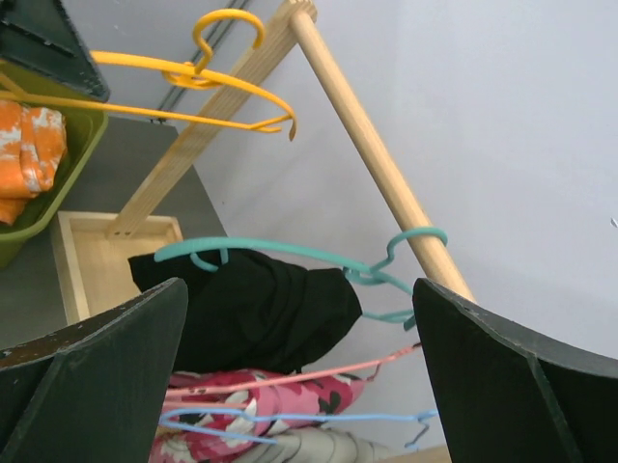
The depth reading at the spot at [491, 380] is 87 mm.
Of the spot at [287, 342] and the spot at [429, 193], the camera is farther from the spot at [429, 193].
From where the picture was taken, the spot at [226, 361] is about 433 mm away.
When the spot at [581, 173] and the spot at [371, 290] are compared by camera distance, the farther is the spot at [371, 290].
